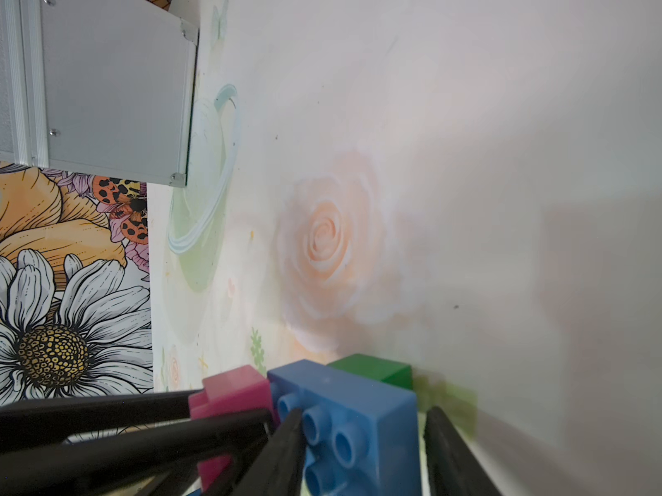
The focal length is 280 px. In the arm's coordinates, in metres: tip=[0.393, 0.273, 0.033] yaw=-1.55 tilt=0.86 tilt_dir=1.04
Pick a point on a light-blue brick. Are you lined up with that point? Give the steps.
Light-blue brick: at (360, 414)
Where the gripper would land, going straight down: (366, 417)
Gap right in the picture ≈ 0.006 m (measured in the arm's xy plane; from this camera angle, the point appears left of the landing spot)
Gap up in the picture ≈ 0.007 m
Picture right, in the arm's axes = (cos(yaw), sin(yaw)) = (cos(-1.55), sin(-1.55)) = (0.021, -1.000)
Picture up, in the arm's axes = (-sin(yaw), cos(yaw)) = (1.000, 0.021)
Move = gap right × picture right + gap up × picture up = 0.006 × (0.021, -1.000) + 0.007 × (1.000, 0.021) = (0.007, -0.006) m
Goal = tip + move = (0.393, 0.273) + (0.007, -0.006) = (0.400, 0.267) m
Length of the move = √(0.007² + (-0.006)²) = 0.009 m
Lined up (within 0.02 m)? 0.009 < 0.02, so yes
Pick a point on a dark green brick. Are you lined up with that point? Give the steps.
Dark green brick: at (392, 373)
Where the gripper would land, going straight down: (366, 417)
Gap right in the picture ≈ -0.005 m (measured in the arm's xy plane; from this camera angle, the point appears right of the landing spot)
Gap up in the picture ≈ 0.006 m
Picture right, in the arm's axes = (cos(yaw), sin(yaw)) = (cos(-1.55), sin(-1.55)) = (0.021, -1.000)
Picture up, in the arm's axes = (-sin(yaw), cos(yaw)) = (1.000, 0.021)
Move = gap right × picture right + gap up × picture up = -0.005 × (0.021, -1.000) + 0.006 × (1.000, 0.021) = (0.006, 0.005) m
Goal = tip + move = (0.393, 0.273) + (0.006, 0.005) = (0.399, 0.278) m
Length of the move = √(0.006² + 0.005²) = 0.008 m
Lined up (within 0.02 m)? 0.008 < 0.02, so yes
